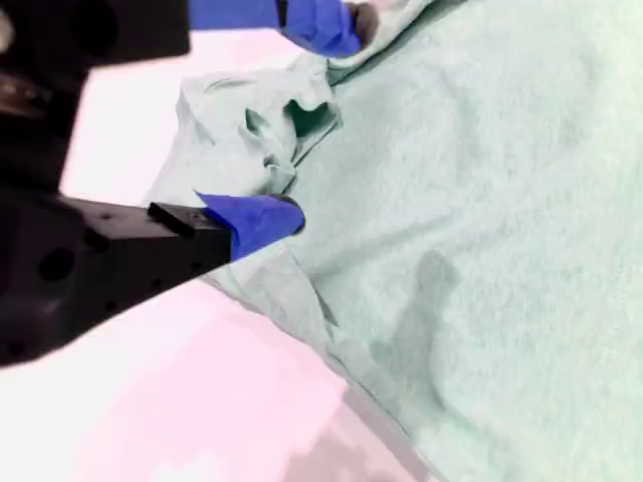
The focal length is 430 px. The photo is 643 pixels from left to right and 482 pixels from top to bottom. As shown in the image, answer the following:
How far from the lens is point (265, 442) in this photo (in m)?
0.18

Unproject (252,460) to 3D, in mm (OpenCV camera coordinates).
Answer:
(-37, 103, 180)

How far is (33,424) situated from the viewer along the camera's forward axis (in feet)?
0.97

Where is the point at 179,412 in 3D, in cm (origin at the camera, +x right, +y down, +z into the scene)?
(-8.1, 9.7, 21.6)

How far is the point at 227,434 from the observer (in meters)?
0.19

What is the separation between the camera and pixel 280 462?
17.2cm

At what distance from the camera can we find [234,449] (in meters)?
0.19

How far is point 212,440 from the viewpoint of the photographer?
0.20 metres

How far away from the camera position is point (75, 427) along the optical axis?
265mm

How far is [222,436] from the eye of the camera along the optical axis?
0.19 m

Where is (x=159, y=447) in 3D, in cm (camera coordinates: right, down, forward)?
(-8.9, 11.5, 21.5)

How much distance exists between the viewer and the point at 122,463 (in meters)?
0.23
